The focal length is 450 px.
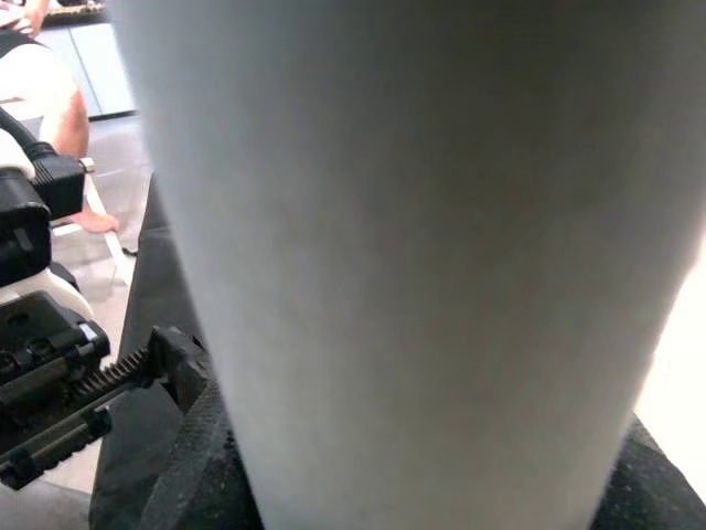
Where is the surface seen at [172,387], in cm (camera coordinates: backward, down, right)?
(-17.0, 4.8, -6.9)

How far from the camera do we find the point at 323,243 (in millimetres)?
46

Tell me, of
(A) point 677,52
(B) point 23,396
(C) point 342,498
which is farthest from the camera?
(B) point 23,396

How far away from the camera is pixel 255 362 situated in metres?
0.056

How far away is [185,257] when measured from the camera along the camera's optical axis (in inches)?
2.21

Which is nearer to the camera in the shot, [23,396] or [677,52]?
[677,52]

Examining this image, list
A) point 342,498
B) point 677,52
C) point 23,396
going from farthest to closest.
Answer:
point 23,396
point 342,498
point 677,52

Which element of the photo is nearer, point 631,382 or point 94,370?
point 631,382

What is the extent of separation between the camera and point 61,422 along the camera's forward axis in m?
0.163

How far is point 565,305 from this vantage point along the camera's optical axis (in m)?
0.047

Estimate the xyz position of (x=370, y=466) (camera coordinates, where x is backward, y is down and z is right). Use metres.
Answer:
(-0.058, 0.027, 0.002)

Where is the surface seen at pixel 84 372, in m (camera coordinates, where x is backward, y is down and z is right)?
(-0.166, 0.042, -0.101)

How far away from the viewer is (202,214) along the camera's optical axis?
5.0 centimetres

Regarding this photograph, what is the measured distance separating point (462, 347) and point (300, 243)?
0.021m

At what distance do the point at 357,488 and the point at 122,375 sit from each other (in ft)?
0.480

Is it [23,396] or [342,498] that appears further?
[23,396]

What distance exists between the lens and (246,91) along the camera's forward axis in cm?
4.2

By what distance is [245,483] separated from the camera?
0.065 metres

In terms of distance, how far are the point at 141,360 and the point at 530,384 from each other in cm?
16.8

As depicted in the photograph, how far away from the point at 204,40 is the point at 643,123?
41mm

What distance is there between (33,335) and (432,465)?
156 mm

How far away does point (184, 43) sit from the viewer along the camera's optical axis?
0.042 metres
